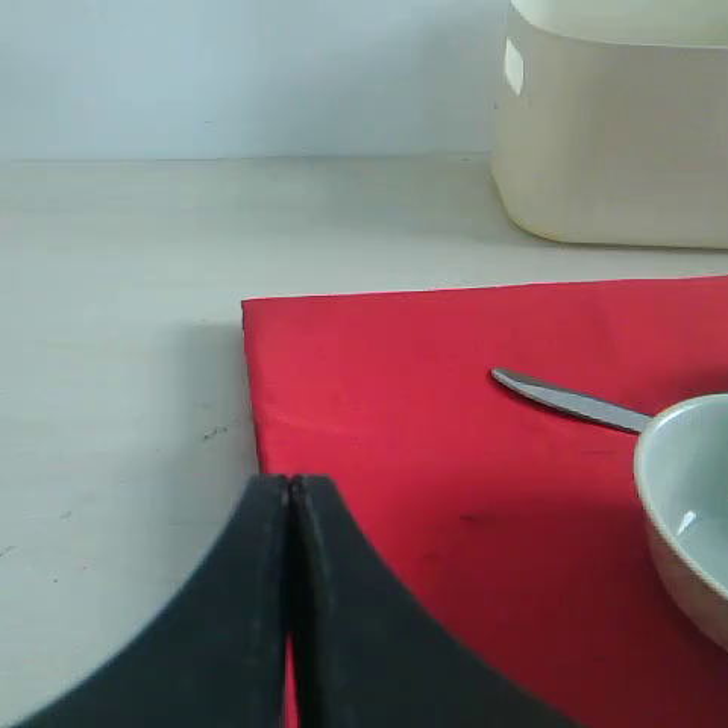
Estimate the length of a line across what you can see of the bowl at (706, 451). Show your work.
Real size ≈ 8.7 cm
Edge pixels: (704, 398), (704, 633)
Size in the image = 633 − 398 = 235 px
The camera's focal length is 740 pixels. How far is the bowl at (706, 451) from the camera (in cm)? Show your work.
Distance = focal length × real size ÷ size in the image = 740 × 8.7 ÷ 235 = 27.4 cm
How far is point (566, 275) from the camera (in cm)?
48.8
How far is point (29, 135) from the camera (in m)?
0.628
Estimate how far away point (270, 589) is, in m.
0.083
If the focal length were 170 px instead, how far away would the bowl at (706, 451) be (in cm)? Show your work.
Distance = focal length × real size ÷ size in the image = 170 × 8.7 ÷ 235 = 6.3 cm
